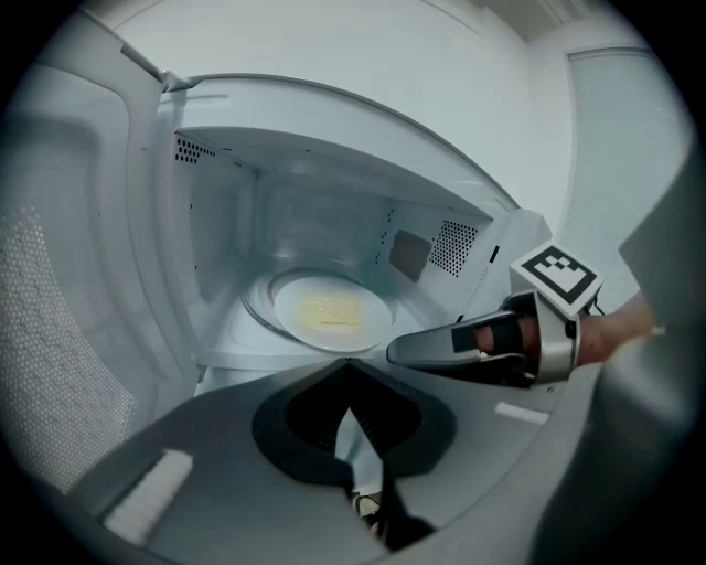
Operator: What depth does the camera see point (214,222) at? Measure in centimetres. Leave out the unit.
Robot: 14.3
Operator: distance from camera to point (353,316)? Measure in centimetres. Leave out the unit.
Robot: 22.0
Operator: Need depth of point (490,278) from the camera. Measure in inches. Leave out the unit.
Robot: 7.1
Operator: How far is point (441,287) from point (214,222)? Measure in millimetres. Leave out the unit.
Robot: 289
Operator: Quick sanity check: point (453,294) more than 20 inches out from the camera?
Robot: No
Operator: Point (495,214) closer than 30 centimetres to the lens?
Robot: Yes
